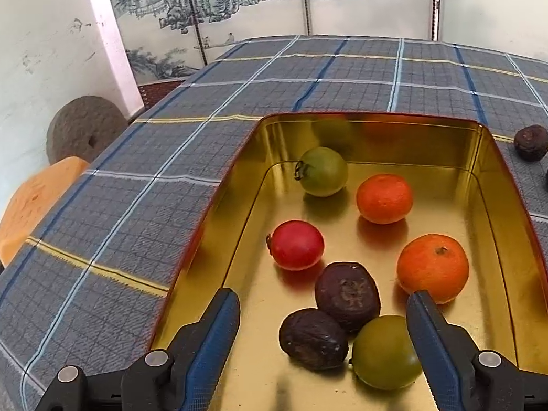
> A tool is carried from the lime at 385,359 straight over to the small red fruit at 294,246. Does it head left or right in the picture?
left
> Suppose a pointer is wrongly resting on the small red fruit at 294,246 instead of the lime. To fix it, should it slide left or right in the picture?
right
